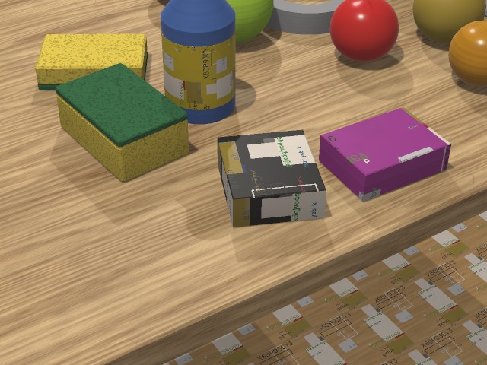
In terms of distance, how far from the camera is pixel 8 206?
2.267 feet

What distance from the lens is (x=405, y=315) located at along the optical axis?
1890mm

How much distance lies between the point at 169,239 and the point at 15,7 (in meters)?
0.414

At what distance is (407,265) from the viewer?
2011mm

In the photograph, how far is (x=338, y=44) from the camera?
2.779ft

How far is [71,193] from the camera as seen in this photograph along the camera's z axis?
70.4cm

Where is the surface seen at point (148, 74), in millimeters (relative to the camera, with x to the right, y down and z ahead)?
(-90, -103, 846)

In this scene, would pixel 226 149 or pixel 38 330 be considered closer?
pixel 38 330

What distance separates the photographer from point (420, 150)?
0.706m

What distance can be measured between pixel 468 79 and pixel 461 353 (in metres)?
1.113

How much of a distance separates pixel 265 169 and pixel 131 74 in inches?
6.44

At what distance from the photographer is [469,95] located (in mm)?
821

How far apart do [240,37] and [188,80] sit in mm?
132

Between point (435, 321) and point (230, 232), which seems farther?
point (435, 321)

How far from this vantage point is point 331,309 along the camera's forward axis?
6.240 ft

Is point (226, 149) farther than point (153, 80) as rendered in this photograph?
No

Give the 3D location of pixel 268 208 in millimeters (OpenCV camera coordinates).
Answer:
(19, 20, 666)

